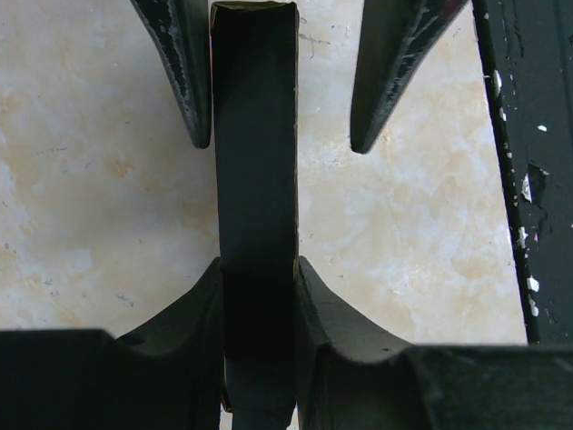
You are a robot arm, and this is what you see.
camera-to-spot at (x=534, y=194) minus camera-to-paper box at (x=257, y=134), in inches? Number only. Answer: 5.1
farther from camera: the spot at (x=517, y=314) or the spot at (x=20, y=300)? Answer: spot at (x=517, y=314)
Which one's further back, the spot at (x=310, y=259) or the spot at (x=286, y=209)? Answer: spot at (x=310, y=259)
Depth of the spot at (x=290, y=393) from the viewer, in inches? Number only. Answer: 5.1
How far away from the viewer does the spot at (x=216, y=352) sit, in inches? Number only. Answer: 4.0
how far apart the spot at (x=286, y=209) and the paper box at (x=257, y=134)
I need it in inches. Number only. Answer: 0.9
